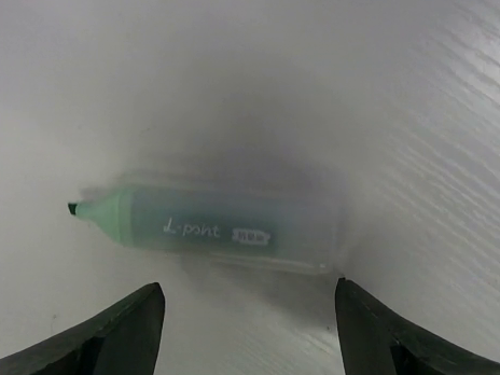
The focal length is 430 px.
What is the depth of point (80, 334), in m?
0.10
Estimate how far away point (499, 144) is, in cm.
12.4
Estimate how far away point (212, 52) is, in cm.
14.0
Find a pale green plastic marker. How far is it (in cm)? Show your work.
Pixel: (269, 232)
Edges: (198, 252), (204, 191)
Apparent size = √((204 − 198)² + (252 − 191)²) = 61 px
Physical size ≈ 2.2 cm
Distance = focal length × physical size / apparent size = 430 × 2.2 / 61 = 15.5 cm
